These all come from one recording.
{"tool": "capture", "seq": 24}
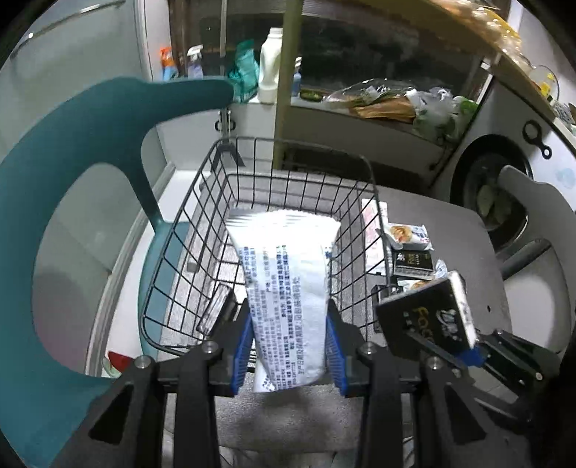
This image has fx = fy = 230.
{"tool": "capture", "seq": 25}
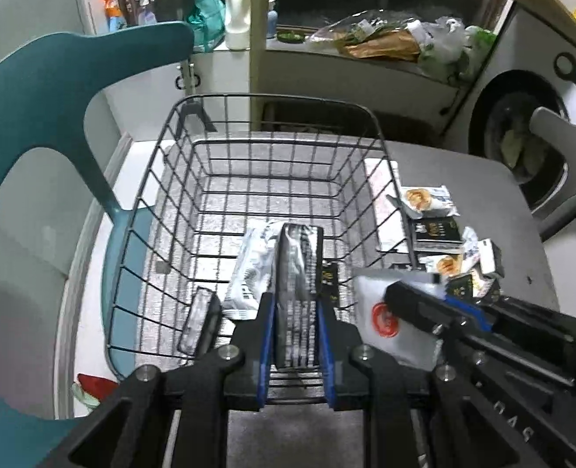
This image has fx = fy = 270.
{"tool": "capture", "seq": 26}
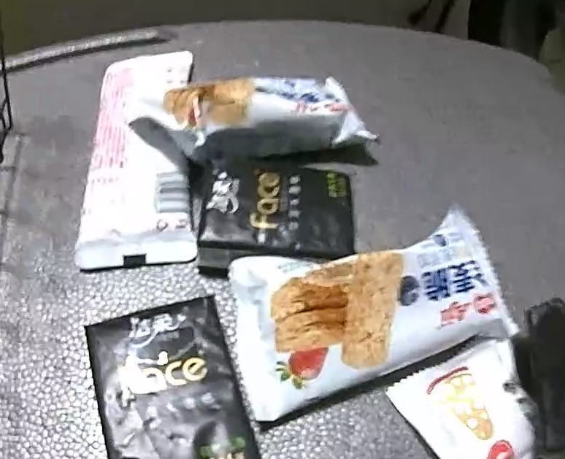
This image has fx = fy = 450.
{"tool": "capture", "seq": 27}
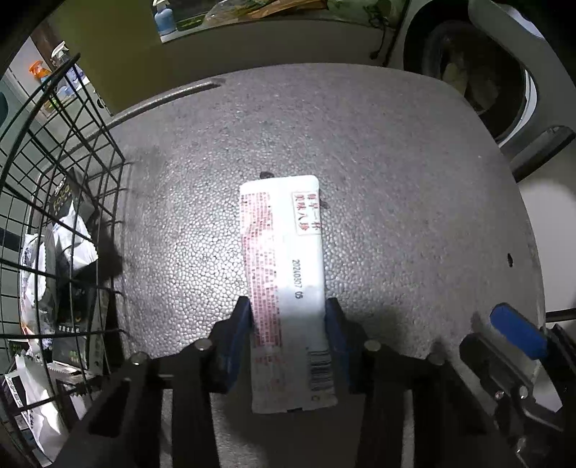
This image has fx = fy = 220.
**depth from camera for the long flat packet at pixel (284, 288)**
The depth is 12.6 cm.

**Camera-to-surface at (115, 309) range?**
About 13.5 cm.

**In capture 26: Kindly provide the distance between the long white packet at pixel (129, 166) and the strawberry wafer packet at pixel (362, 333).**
Approximately 12.7 cm.

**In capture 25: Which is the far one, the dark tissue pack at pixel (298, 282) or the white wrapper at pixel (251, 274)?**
The white wrapper is further.

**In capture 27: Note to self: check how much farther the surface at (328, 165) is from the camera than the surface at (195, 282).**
Just about 2.3 cm.

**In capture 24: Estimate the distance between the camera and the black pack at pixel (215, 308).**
About 23.0 cm from the camera.

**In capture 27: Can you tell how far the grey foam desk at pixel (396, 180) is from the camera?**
The depth is 16.5 cm.

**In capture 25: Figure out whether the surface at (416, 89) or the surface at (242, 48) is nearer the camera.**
The nearer one is the surface at (242, 48).

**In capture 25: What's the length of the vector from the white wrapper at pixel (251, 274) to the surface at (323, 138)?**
They're about 25.1 cm apart.

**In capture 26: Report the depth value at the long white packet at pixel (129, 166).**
The depth is 19.9 cm.

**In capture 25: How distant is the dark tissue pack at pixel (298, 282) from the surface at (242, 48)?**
Somewhere around 84.7 cm.

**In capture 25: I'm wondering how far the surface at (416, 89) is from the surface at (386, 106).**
About 14.3 cm.

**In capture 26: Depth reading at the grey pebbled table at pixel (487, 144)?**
Estimated at 26.7 cm.

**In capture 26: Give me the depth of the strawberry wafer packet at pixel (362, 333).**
The strawberry wafer packet at pixel (362, 333) sits about 15.3 cm away.

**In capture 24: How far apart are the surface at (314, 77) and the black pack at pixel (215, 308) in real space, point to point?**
approx 97.3 cm

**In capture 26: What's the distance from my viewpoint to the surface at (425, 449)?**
15.1 cm.

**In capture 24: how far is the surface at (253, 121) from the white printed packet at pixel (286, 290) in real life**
Approximately 91.0 cm.

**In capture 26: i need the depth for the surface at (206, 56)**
Its depth is about 27.6 cm.

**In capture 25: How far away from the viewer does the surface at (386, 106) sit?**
Estimated at 88.9 cm.

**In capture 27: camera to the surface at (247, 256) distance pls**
13.0 cm from the camera.

